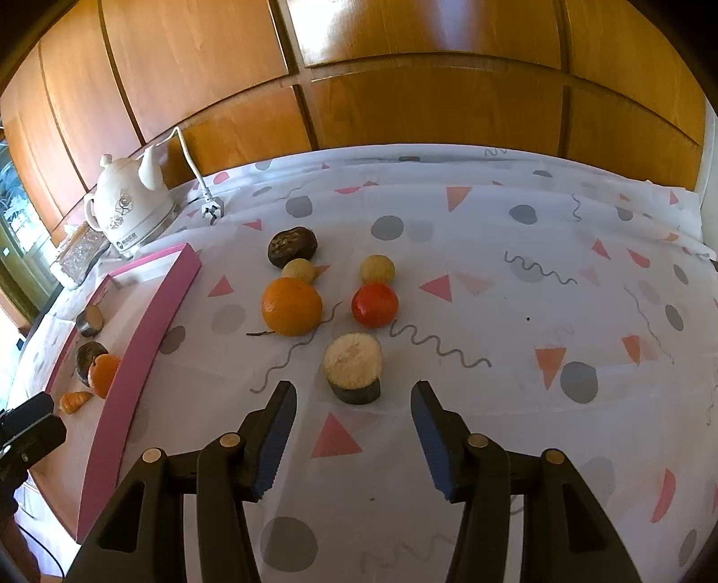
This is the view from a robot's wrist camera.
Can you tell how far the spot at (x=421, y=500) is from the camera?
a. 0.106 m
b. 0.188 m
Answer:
a.
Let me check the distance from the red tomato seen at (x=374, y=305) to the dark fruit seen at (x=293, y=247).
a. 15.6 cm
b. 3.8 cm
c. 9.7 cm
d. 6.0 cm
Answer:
c.
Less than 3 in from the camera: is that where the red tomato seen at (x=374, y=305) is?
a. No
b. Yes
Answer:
a.
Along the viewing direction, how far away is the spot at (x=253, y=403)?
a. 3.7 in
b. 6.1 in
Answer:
b.
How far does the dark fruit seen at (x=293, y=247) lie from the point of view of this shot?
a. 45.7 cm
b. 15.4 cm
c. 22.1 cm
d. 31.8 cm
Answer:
c.
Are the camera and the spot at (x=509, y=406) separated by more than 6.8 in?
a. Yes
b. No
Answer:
b.
